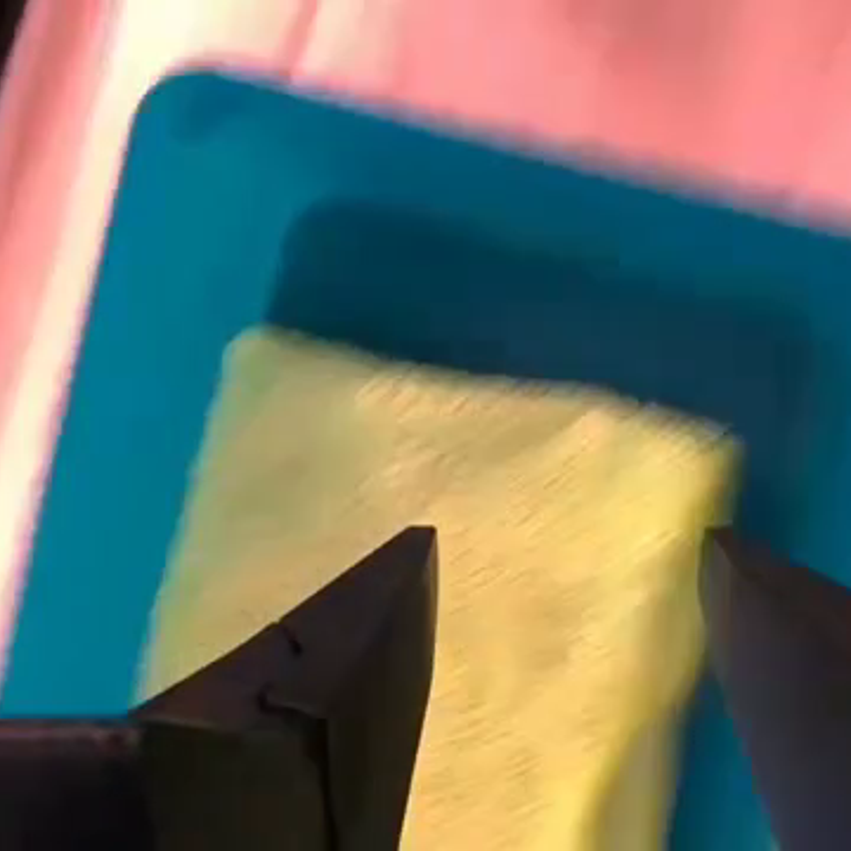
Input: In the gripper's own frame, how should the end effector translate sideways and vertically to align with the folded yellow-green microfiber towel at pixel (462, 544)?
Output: 2.5 cm left and 4.9 cm down
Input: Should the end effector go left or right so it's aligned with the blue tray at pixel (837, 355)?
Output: right
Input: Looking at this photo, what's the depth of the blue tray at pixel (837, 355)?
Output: 21.1 cm
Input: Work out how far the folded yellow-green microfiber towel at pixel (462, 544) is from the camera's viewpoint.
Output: 21.8 cm
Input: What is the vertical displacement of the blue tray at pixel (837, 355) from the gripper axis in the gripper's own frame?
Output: 0.3 cm up
